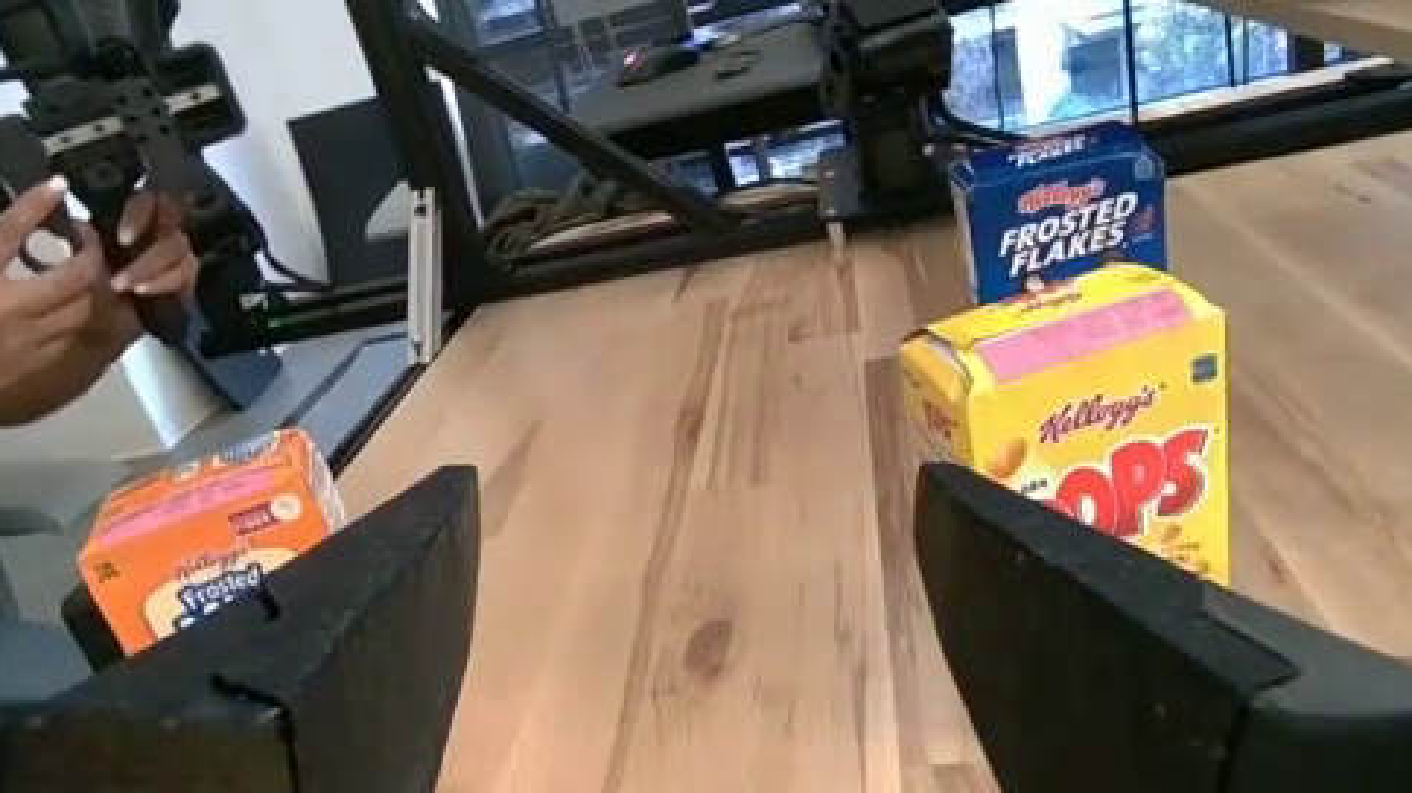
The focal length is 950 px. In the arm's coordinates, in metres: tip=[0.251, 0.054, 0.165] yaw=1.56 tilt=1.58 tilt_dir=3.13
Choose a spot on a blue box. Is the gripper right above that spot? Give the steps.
Blue box: at (1057, 196)
Spot straight below the gripper: below the image
Offset right in the image ≈ 0.152 m
Offset up in the image ≈ 0.277 m
Image right, in the arm's axes = (cos(yaw), sin(yaw)) = (cos(1.56), sin(1.56)) = (0.011, 1.000)
Image up, in the arm's axes = (-sin(yaw), cos(yaw)) = (-1.000, 0.011)
Move = offset right × image right + offset up × image up = 0.152 × (0.011, 1.000) + 0.277 × (-1.000, 0.011) = (-0.275, 0.155) m
Goal = tip + move = (0.251, 0.054) + (-0.275, 0.155) = (-0.024, 0.209) m
Distance to move = √((-0.275)² + 0.155²) = 0.316 m
Lined up (within 0.02 m)? 0.316 ≥ 0.02, so no
